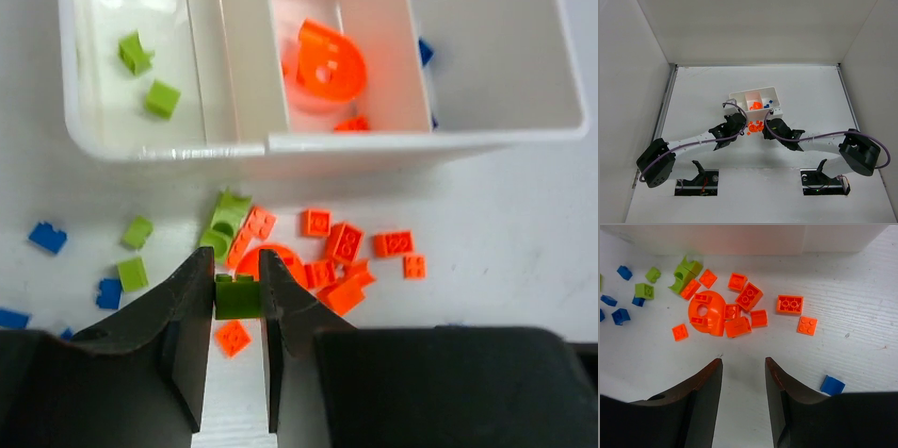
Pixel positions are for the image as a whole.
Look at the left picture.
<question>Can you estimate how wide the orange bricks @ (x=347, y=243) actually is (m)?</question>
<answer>0.021 m</answer>
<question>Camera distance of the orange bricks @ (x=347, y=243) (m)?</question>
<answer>0.262 m</answer>
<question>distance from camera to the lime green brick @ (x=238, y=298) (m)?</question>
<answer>0.127 m</answer>
